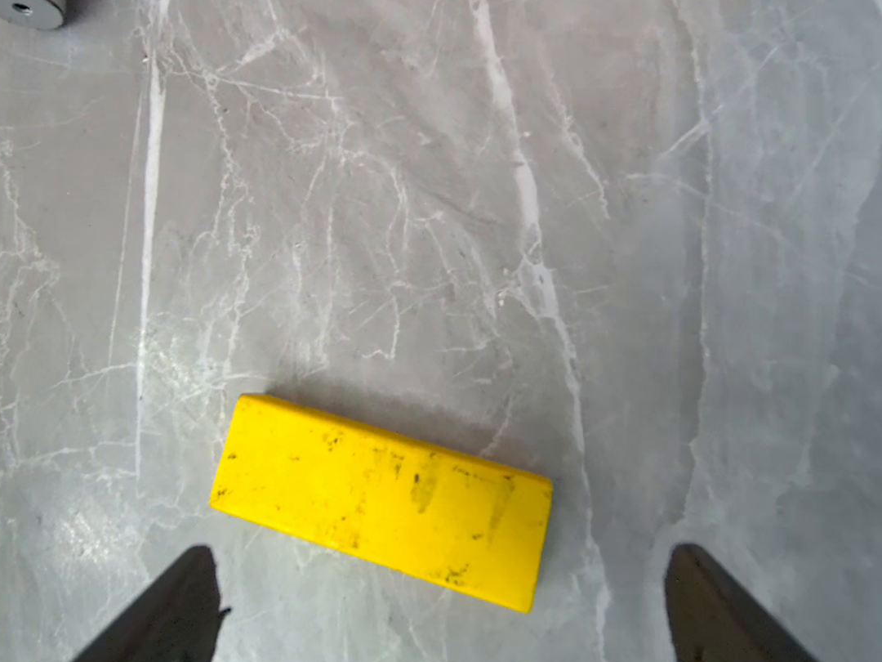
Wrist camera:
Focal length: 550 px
The span of the yellow block located at (380, 496) along its longest direction is 3.5 in.
